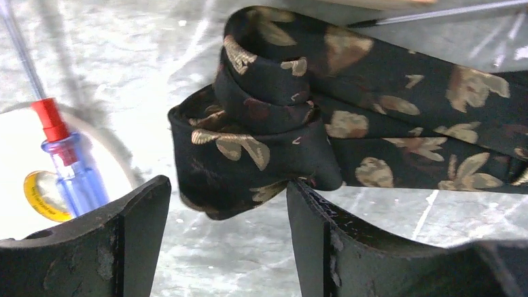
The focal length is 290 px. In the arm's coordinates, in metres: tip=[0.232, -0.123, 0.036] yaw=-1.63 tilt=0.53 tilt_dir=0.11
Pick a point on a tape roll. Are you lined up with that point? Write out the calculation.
Tape roll: pixel (10, 174)
Going straight down, the gripper lands at: (227, 181)
Offset right in the image ~ -0.150 m
Offset up in the image ~ -0.018 m (as if seen from straight overhead; perspective puts the point's pixel above the landing spot)
Image right, in the arm's axes = (cos(yaw), sin(yaw)) = (cos(-1.63), sin(-1.63)) = (-0.059, -0.998)
Image up, in the arm's axes = (-sin(yaw), cos(yaw)) = (0.998, -0.059)
Move = offset right * image right + offset up * image up = -0.150 * (-0.059, -0.998) + (-0.018) * (0.998, -0.059) = (-0.009, 0.151) m
Goal = tip + move = (0.232, -0.123) + (-0.009, 0.151) = (0.223, 0.028) m
Distance to move = sqrt((-0.009)**2 + 0.151**2) = 0.151 m
Lined up (within 0.02 m)? 0.151 >= 0.02, so no
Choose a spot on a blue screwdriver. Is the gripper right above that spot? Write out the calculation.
Blue screwdriver: pixel (80, 187)
Going straight down, the gripper lands at: (227, 181)
Offset right in the image ~ -0.088 m
Offset up in the image ~ -0.014 m
Image right, in the arm's axes = (cos(yaw), sin(yaw)) = (cos(-1.63), sin(-1.63)) = (-0.059, -0.998)
Image up, in the arm's axes = (-sin(yaw), cos(yaw)) = (0.998, -0.059)
Move = offset right * image right + offset up * image up = -0.088 * (-0.059, -0.998) + (-0.014) * (0.998, -0.059) = (-0.009, 0.089) m
Goal = tip + move = (0.232, -0.123) + (-0.009, 0.089) = (0.223, -0.034) m
Distance to move = sqrt((-0.009)**2 + 0.089**2) = 0.089 m
Lined up (within 0.02 m)? 0.089 >= 0.02, so no
